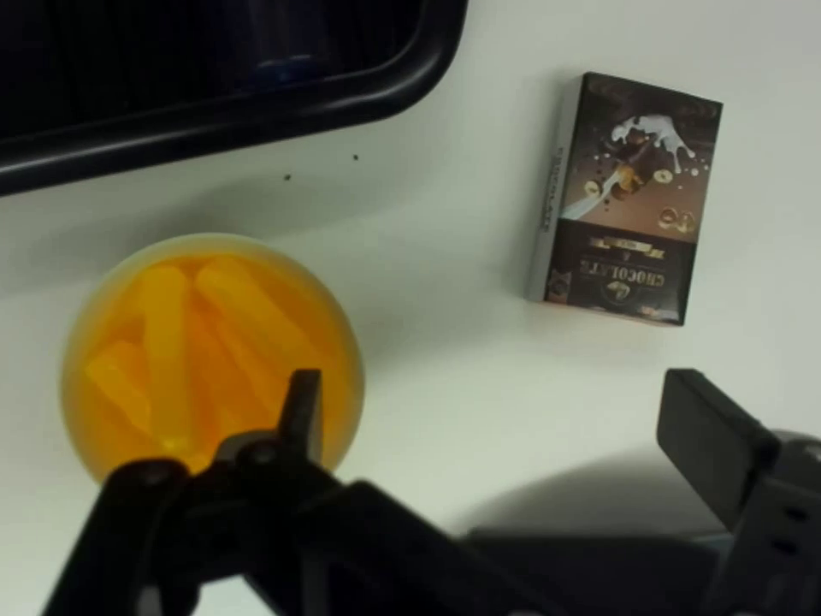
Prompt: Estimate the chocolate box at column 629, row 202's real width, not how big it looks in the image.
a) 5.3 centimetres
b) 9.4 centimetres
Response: a) 5.3 centimetres

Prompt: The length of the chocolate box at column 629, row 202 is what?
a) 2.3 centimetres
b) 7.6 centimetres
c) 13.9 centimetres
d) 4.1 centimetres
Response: b) 7.6 centimetres

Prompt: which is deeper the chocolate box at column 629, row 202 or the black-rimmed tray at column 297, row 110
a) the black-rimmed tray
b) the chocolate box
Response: b) the chocolate box

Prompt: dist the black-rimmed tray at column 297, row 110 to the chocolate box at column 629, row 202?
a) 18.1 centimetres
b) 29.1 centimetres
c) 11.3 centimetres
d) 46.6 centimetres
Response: c) 11.3 centimetres

